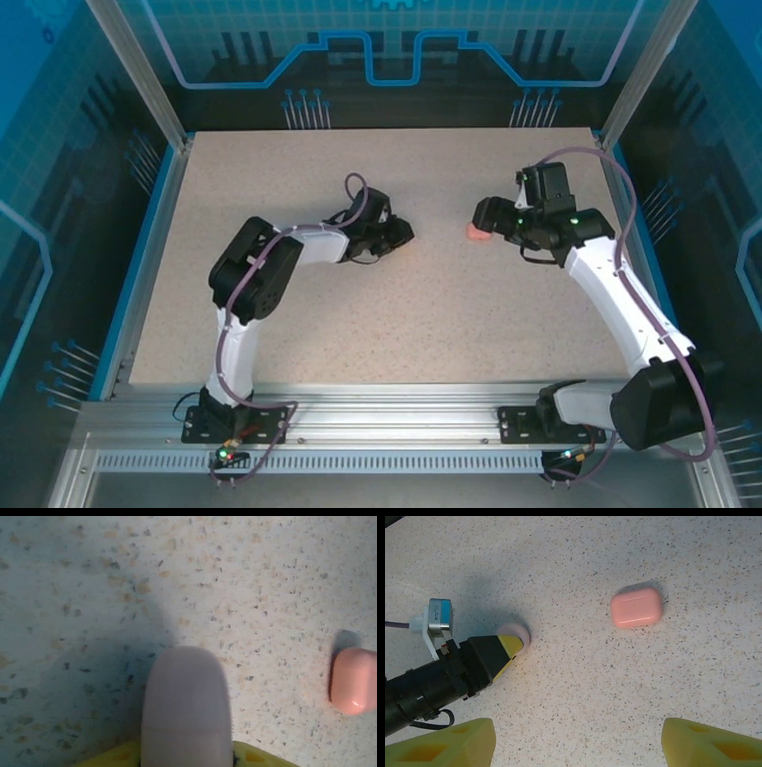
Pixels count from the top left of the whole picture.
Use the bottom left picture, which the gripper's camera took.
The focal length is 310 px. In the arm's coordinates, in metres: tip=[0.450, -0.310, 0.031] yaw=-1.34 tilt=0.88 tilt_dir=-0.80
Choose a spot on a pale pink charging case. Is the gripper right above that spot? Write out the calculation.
Pale pink charging case: pixel (187, 726)
Going straight down, the gripper lands at: (156, 746)
Error right in the picture ≈ -0.019 m (measured in the arm's xy plane; from this camera angle, the point appears right of the landing spot)
Error up in the picture ≈ 0.019 m
Picture right, in the arm's axes = (cos(yaw), sin(yaw)) = (cos(-1.34), sin(-1.34)) = (0.229, -0.973)
Picture up, in the arm's axes = (-sin(yaw), cos(yaw)) = (0.973, 0.229)
Move = error right · picture right + error up · picture up = -0.019 · (0.229, -0.973) + 0.019 · (0.973, 0.229) = (0.014, 0.023) m
New position = tip + move = (0.450, -0.310) + (0.014, 0.023) = (0.464, -0.287) m
Distance to move = √(0.014² + 0.023²) = 0.027 m
Lined up (within 0.02 m)? 0.027 ≥ 0.02, so no
